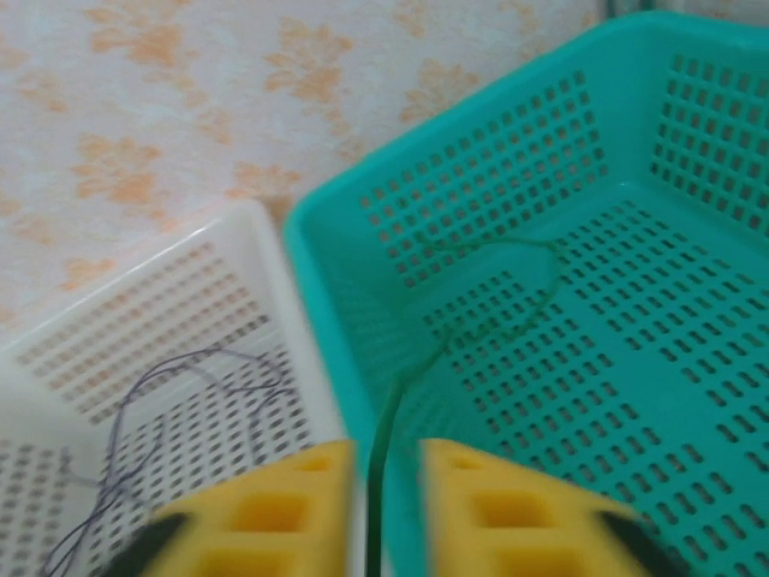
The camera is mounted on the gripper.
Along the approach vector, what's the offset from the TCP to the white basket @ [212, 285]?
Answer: About 0.244 m
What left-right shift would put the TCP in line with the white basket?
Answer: 0.132 m left
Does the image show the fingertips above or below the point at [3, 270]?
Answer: Below
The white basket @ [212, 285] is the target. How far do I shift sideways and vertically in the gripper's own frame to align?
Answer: 0.132 m left, then 0.081 m down
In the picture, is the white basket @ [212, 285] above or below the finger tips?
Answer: Above
